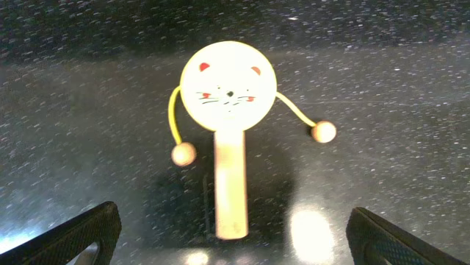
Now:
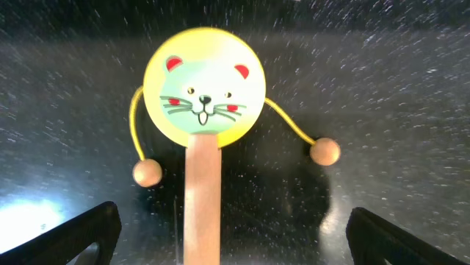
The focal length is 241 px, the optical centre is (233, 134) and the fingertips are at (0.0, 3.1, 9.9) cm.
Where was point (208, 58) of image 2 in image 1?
[230, 62]
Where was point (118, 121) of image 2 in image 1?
[158, 114]
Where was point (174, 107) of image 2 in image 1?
[206, 99]
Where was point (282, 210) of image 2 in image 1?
[292, 183]
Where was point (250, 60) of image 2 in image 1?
[263, 63]
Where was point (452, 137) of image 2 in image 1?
[419, 118]
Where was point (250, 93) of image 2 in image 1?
[264, 87]
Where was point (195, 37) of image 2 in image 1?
[220, 47]
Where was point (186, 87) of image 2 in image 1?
[214, 85]
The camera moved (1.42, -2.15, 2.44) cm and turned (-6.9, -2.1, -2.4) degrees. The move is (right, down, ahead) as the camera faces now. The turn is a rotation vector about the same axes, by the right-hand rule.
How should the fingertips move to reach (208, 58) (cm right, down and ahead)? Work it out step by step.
Same point in image 1: (230, 62)
Lens distortion: small
Corrected for the turn = (230, 62) rotated by (6.9, 2.1, 2.4) degrees = (243, 29)
Shift in x = 243 - 208 = 35 px
Pixels from centre = 243 - 233 = 10 px
Depth = (focal length * move right - pixels from centre * move ahead) / shift = (241 * 1.42 - 10 * 2.44) / 35 = (342.22 - 24.4) / 35 = 317.82 / 35 = 9.1 cm
Right of the camera = (x - centre x) * depth / focal length = (208 - 233) * 9.1 / 241 = -0.9 cm
Down from the camera = (y - centre y) * depth / focal length = (58 - 134) * 9.1 / 241 = -2.9 cm
From the fingertips = (right, down, depth) - fingertips = (-0.9, -2.9, 9.1) - (0.0, 3.1, 9.9) = (-0.9, -6.0, -0.8) cm
Would the fingertips close on that exact spot? no
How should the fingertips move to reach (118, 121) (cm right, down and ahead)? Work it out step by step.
Same point in image 1: (158, 114)
Lens distortion: small
Corrected for the turn = (158, 114) rotated by (6.9, 2.1, 2.4) degrees = (168, 82)
Shift in x = 168 - 118 = 50 px
Pixels from centre = 168 - 233 = -65 px
Depth = (focal length * move right - pixels from centre * move ahead) / shift = (241 * 1.42 - (-65) * 2.44) / 50 = (342.22 - (-158.6)) / 50 = 500.82 / 50 = 10.0 cm
Right of the camera = (x - centre x) * depth / focal length = (118 - 233) * 10.0 / 241 = -4.8 cm
Down from the camera = (y - centre y) * depth / focal length = (121 - 134) * 10.0 / 241 = -0.5 cm
From the fingertips = (right, down, depth) - fingertips = (-4.8, -0.5, 10.0) - (0.0, 3.1, 9.9) = (-4.8, -3.6, 0.1) cm
Would the fingertips close on that exact spot? no
